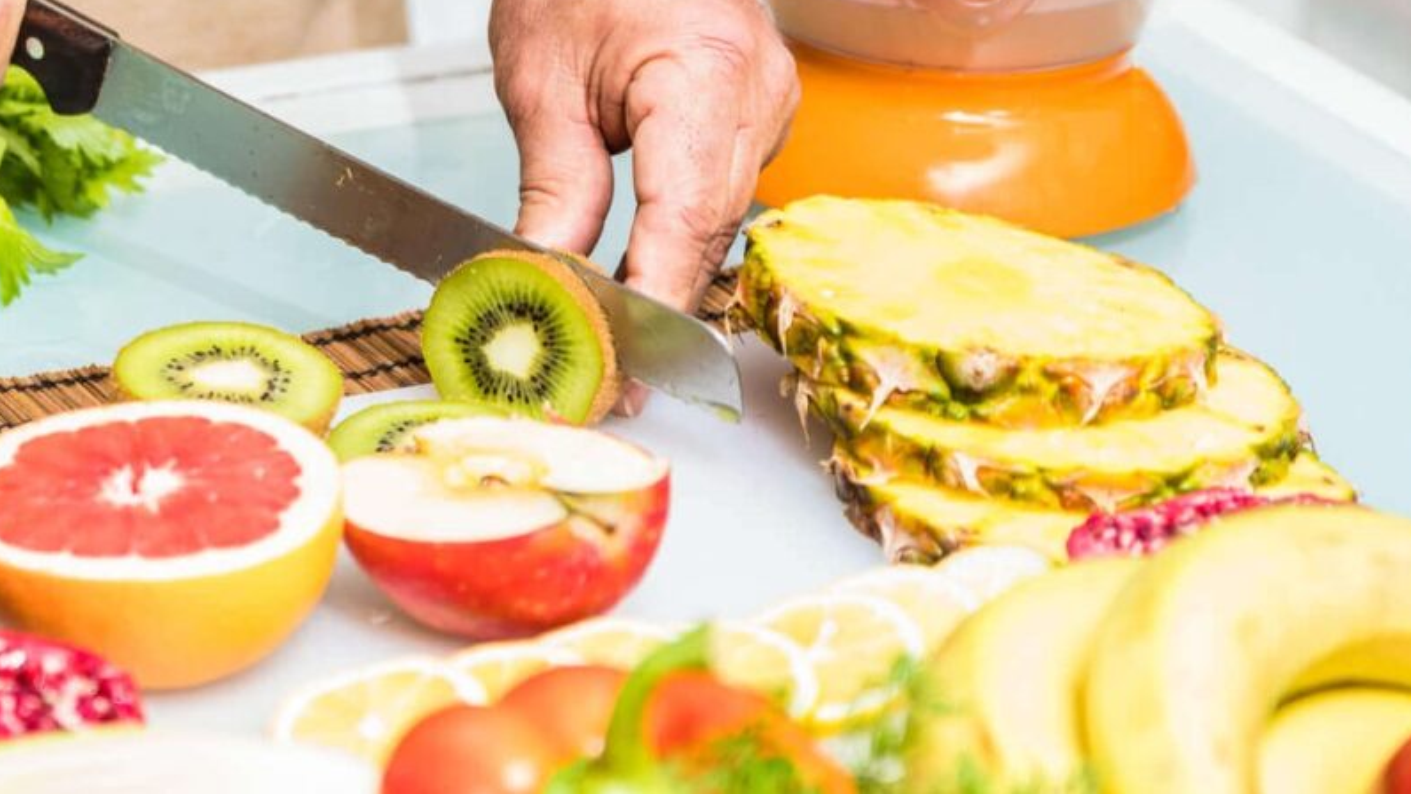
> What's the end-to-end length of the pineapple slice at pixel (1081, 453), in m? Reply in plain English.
The longest side of the pineapple slice at pixel (1081, 453) is approximately 0.13 meters.
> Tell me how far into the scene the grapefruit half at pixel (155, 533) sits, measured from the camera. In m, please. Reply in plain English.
The z-distance from the camera to the grapefruit half at pixel (155, 533) is 1.22 meters.
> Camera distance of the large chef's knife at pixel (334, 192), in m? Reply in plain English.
In camera coordinates, the large chef's knife at pixel (334, 192) has a depth of 1.45 meters.
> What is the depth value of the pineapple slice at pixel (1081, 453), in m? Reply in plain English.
The photo places the pineapple slice at pixel (1081, 453) at a depth of 1.31 meters.
